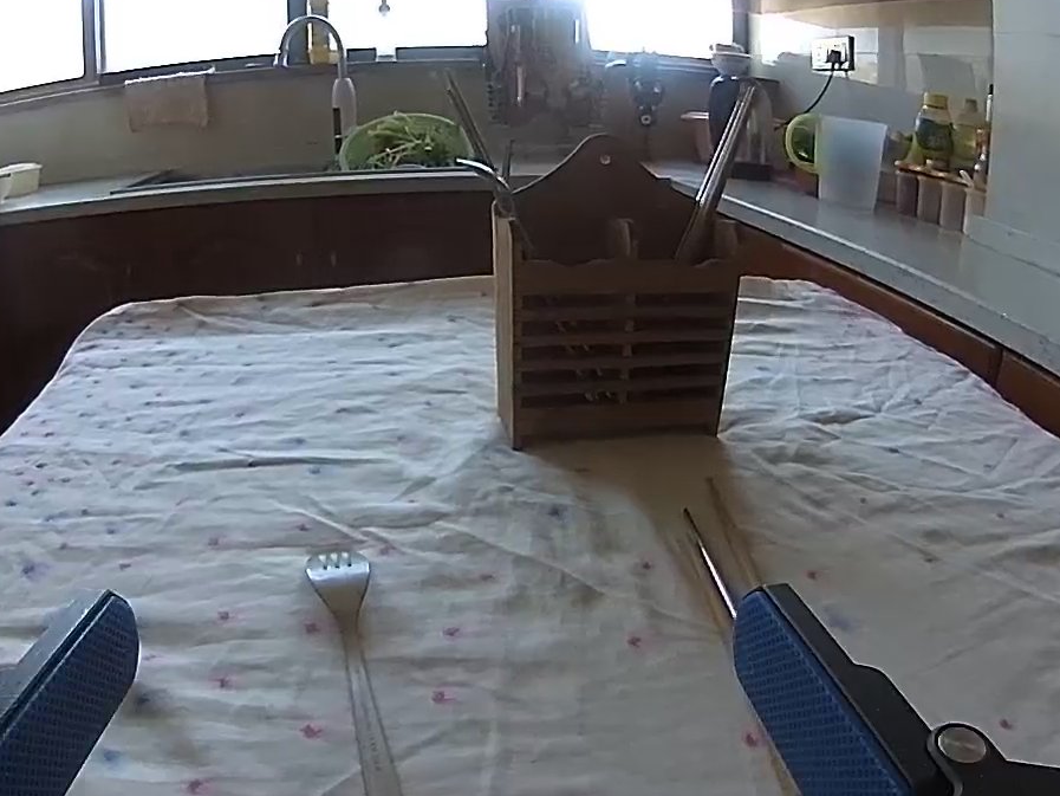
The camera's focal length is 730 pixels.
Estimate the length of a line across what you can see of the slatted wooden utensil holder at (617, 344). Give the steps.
Physical size ~ 17.9 cm
Edges: (612, 156), (622, 435)
Size in the image = sqrt((622 - 612)**2 + (435 - 156)**2) = 279 px
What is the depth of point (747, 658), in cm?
10.2
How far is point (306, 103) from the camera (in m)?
1.774
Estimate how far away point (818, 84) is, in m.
1.585
